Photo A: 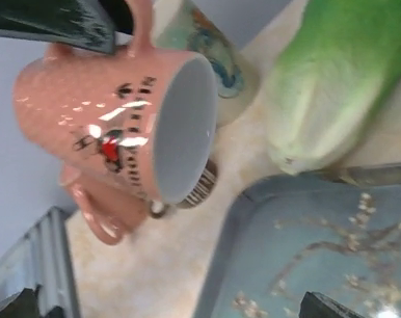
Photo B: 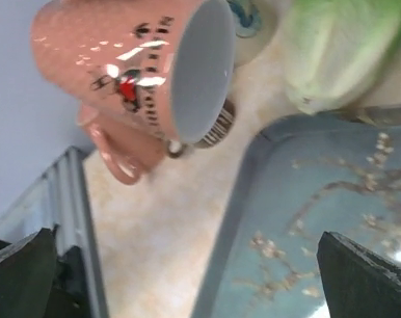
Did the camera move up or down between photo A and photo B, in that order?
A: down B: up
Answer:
A
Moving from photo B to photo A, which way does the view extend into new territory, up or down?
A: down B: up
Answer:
B
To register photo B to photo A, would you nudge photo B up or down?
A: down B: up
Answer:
A
